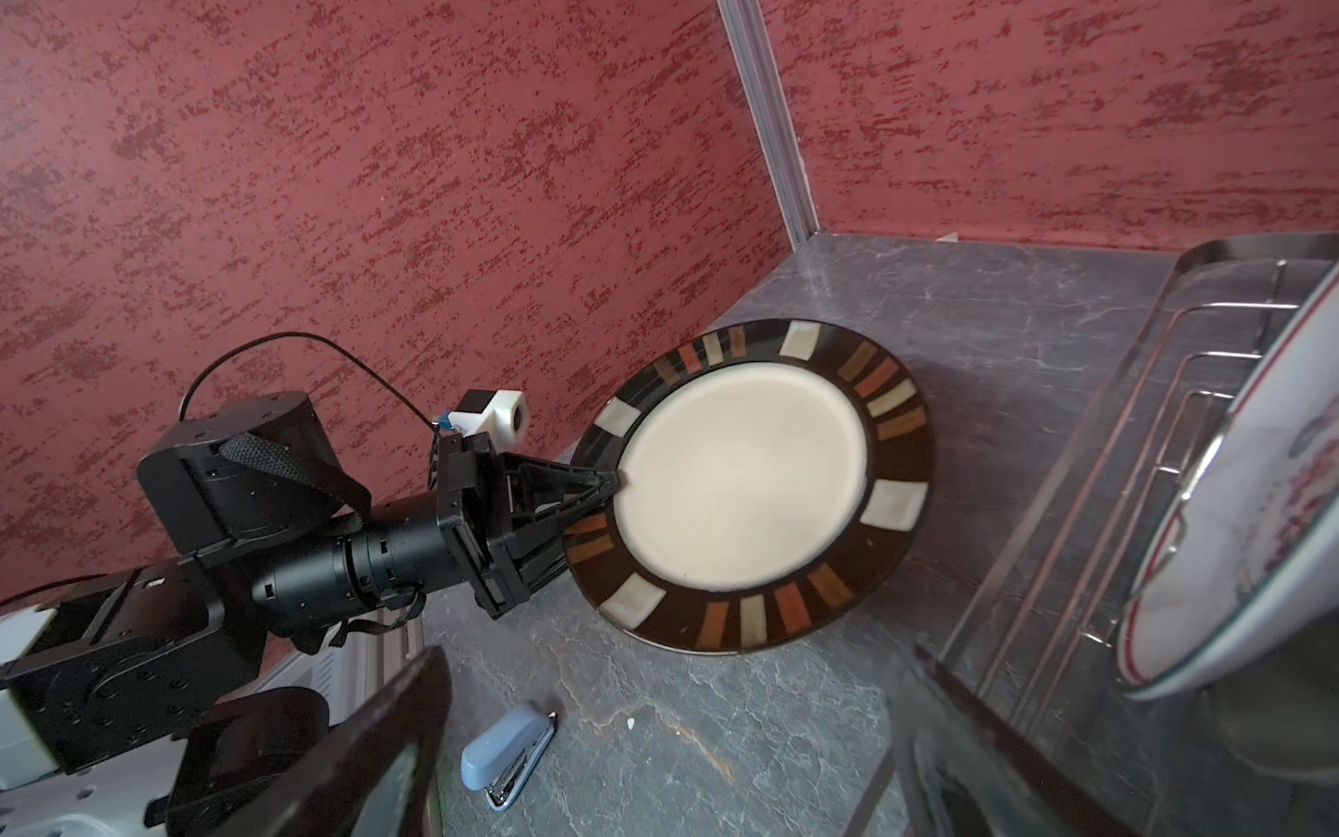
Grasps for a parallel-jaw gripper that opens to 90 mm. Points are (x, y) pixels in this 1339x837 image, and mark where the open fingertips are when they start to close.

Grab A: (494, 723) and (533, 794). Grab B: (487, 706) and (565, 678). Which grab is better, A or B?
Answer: A

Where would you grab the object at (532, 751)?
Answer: [[477, 801], [551, 704]]

